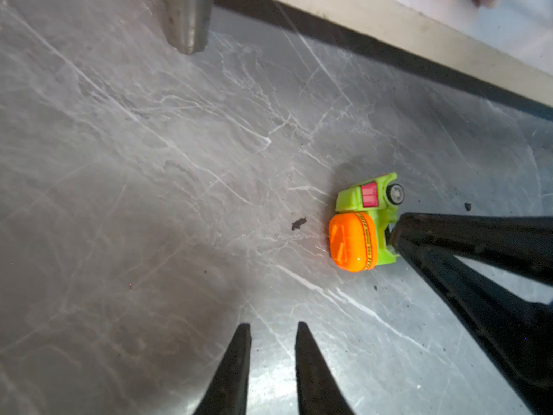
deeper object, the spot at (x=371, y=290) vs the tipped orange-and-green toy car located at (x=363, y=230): the spot at (x=371, y=290)
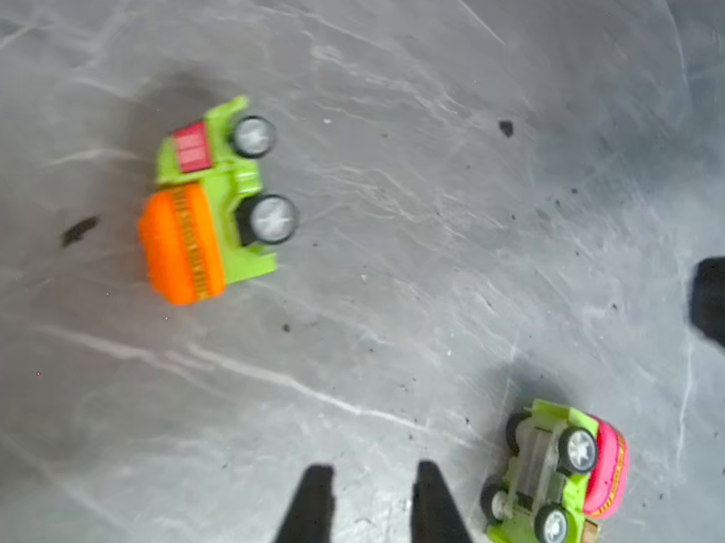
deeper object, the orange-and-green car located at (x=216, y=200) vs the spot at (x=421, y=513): the orange-and-green car located at (x=216, y=200)
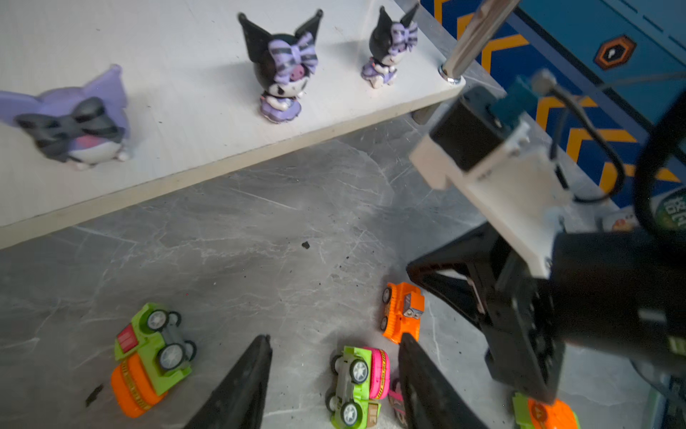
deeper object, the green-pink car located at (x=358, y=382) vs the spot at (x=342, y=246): the spot at (x=342, y=246)
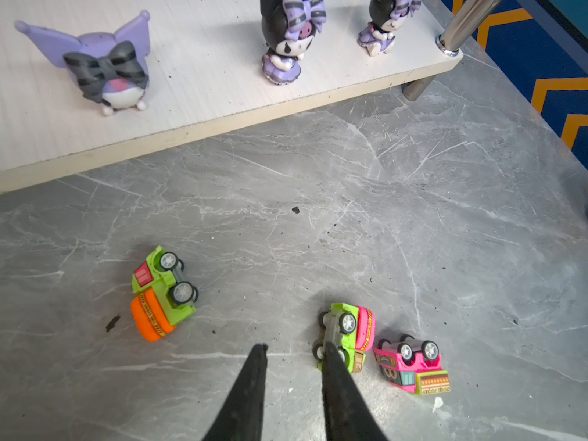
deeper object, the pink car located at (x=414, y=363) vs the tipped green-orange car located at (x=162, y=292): the pink car
